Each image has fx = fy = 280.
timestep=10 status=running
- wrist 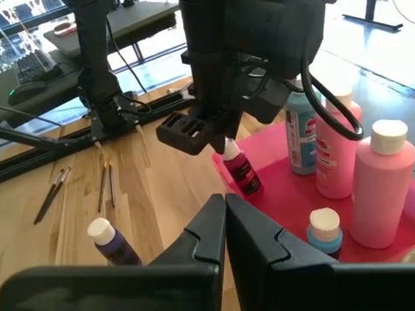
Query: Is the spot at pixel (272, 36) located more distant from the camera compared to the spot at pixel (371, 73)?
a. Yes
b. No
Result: b
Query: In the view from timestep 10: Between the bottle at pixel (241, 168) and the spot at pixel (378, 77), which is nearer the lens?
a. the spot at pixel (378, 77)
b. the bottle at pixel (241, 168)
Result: b
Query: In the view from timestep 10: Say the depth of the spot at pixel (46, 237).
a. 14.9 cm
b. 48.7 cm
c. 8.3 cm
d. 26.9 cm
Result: b
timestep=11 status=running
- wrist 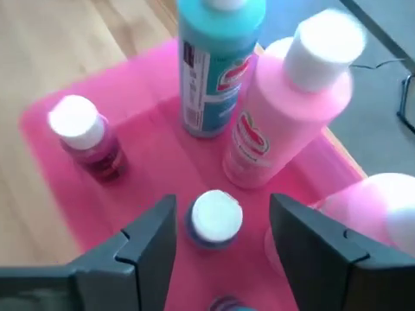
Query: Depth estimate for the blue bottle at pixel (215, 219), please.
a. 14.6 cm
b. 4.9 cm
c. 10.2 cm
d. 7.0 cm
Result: a
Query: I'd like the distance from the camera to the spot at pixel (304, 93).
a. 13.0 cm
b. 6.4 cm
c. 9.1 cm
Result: a
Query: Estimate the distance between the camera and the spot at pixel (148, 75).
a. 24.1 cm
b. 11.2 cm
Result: a
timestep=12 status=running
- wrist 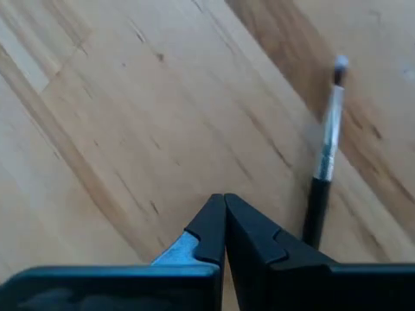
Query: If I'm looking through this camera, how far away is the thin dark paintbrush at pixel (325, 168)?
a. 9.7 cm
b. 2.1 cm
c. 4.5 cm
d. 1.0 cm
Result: a
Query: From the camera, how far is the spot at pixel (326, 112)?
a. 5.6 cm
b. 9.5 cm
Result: b
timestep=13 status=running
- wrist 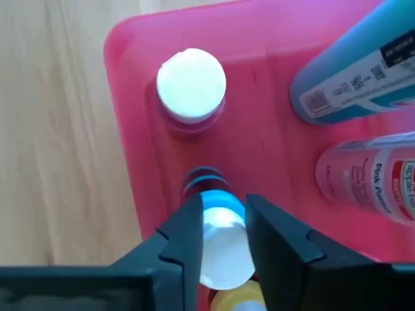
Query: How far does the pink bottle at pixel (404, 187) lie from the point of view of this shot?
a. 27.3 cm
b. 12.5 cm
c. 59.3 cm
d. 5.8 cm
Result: b
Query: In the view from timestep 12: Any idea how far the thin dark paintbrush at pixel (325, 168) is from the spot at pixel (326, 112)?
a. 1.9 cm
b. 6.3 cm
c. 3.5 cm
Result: a
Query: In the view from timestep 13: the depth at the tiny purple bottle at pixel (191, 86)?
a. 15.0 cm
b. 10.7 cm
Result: b
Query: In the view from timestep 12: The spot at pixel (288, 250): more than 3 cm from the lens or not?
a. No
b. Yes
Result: b
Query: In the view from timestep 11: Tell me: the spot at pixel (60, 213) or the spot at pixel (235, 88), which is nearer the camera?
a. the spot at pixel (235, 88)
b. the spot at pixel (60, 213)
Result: a
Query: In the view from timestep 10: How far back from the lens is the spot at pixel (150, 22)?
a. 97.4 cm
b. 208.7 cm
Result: a
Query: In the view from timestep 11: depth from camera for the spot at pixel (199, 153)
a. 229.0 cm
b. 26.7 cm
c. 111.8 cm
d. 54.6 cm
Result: b
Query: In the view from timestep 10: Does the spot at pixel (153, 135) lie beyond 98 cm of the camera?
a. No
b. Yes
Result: a
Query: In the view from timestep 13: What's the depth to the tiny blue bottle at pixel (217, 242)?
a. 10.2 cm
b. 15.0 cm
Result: a
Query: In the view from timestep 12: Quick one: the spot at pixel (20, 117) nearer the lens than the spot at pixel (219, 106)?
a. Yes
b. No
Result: b
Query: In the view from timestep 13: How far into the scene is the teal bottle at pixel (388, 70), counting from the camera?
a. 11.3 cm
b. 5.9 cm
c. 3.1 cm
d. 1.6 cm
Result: a
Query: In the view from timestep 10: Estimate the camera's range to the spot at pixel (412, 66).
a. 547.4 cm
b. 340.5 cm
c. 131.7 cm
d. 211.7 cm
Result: d
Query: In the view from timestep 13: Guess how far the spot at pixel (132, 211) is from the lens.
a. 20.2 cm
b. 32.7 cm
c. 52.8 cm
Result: a
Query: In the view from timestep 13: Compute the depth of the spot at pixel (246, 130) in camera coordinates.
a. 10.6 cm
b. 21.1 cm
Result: b
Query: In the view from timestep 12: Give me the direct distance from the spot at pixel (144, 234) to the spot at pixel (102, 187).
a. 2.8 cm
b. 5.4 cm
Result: a
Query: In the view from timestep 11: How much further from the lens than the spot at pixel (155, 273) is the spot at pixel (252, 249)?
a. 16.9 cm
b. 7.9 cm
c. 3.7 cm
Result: a
